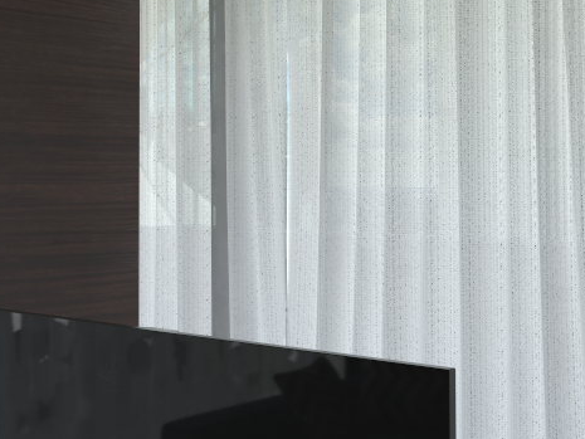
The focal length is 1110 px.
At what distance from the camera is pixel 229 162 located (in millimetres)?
3622

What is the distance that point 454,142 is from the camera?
3.20 metres

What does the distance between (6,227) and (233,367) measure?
957 millimetres

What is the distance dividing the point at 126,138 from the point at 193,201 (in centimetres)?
91

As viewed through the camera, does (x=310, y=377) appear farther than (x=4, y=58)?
No

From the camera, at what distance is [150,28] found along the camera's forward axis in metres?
3.92

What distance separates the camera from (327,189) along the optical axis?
3.37 meters

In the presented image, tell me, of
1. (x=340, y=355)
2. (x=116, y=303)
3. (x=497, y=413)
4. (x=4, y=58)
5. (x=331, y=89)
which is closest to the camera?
(x=340, y=355)

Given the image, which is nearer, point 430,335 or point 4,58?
point 4,58

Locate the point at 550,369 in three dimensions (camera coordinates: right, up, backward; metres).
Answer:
(0.67, -0.38, -2.95)

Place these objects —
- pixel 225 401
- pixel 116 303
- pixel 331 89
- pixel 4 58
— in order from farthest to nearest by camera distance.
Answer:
1. pixel 331 89
2. pixel 116 303
3. pixel 4 58
4. pixel 225 401

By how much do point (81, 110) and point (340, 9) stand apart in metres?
0.96

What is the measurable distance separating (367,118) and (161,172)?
34.9 inches

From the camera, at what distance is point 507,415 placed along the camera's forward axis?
3116 millimetres

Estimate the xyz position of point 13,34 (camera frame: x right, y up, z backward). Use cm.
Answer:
(-66, 44, -260)

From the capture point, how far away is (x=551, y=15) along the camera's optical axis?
294 centimetres

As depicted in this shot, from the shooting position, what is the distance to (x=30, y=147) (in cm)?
265

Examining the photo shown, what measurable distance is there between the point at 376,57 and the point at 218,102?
24.9 inches

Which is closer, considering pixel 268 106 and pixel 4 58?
pixel 4 58

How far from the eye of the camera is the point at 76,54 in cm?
275

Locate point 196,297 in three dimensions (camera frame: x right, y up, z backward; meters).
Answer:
(-0.33, -0.26, -3.80)

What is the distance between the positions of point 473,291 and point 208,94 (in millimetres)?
1220

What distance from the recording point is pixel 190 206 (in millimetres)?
3781
